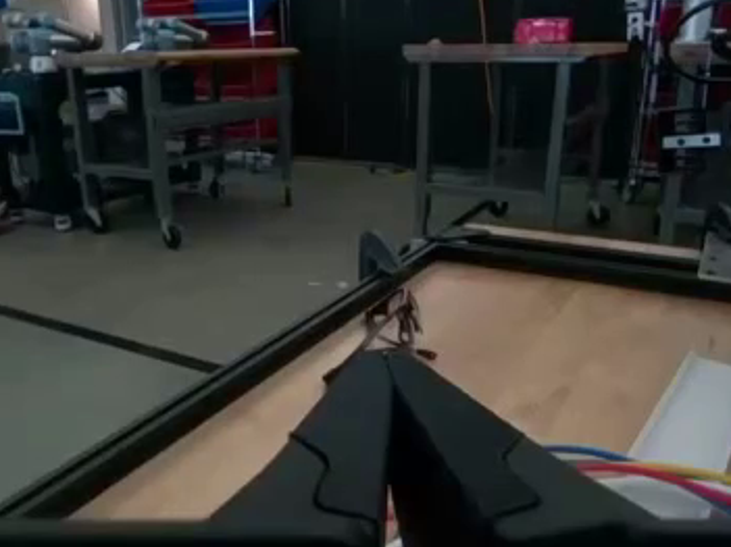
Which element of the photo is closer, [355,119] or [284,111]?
[284,111]

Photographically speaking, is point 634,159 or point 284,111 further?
point 284,111

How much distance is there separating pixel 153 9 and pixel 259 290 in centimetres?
324.5

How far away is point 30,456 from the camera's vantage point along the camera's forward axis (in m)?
1.684

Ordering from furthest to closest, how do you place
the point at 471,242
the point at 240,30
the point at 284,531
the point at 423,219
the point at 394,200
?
the point at 240,30 → the point at 394,200 → the point at 423,219 → the point at 471,242 → the point at 284,531

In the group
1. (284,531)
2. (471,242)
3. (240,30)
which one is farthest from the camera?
(240,30)

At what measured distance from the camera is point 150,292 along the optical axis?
9.246 feet

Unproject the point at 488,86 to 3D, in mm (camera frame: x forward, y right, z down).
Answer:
(3774, 677, -1042)

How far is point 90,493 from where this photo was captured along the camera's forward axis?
390 millimetres

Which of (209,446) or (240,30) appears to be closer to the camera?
(209,446)

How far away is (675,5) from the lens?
249.9cm

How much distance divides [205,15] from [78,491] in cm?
509.3

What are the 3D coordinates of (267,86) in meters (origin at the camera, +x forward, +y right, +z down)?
(4.378, -0.647, -1.228)

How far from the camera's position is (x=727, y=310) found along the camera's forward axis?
0.664 meters

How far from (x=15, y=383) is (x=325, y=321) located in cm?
183.2

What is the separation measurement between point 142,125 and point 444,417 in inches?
153.00

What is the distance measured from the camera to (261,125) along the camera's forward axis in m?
4.564

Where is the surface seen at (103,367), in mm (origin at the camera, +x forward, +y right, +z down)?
(2175, -864, 308)

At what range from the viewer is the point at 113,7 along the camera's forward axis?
537.8 centimetres

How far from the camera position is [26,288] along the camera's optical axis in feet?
9.413

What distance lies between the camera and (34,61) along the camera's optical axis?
11.597ft

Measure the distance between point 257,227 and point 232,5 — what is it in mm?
2111

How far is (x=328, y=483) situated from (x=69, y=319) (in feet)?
8.936
